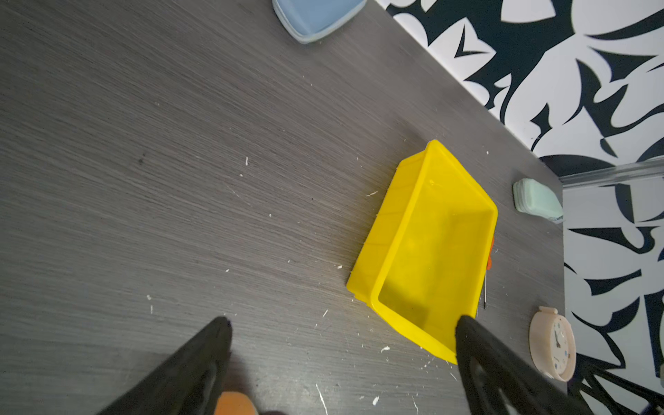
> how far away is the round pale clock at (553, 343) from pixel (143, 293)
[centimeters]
Best guess: 72.4 centimeters.
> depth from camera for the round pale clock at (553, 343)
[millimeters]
Roughly 487 millimeters.
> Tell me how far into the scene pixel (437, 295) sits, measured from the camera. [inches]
It's roughly 14.7 inches from the lens.
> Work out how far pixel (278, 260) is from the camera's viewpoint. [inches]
11.2 inches, roughly.
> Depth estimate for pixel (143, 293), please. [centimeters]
It's 22.0 centimeters away.
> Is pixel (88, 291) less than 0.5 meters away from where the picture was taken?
yes
